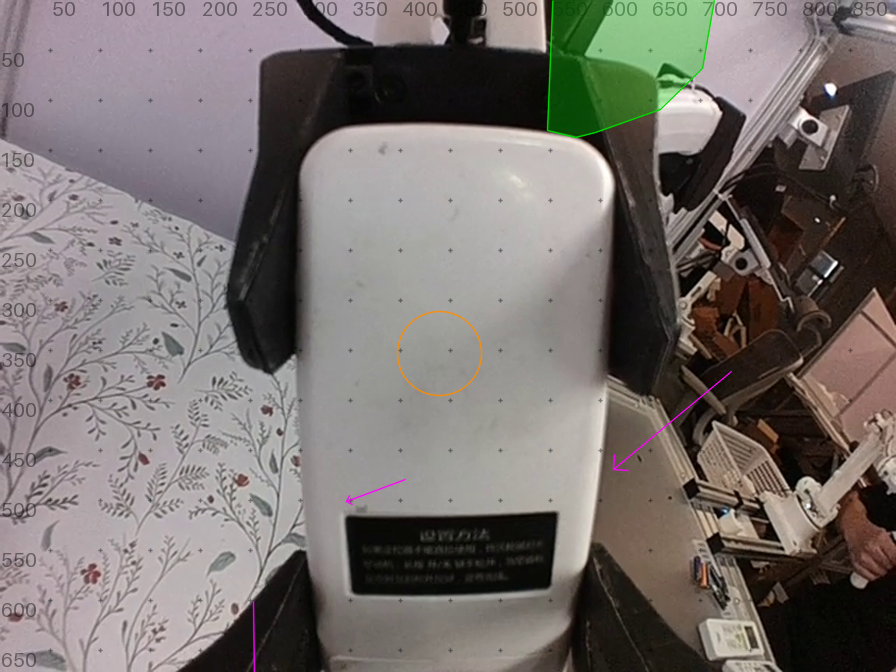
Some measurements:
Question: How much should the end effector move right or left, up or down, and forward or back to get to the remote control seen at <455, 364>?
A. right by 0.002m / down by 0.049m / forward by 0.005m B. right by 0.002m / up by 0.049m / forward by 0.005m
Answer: B. right by 0.002m / up by 0.049m / forward by 0.005m

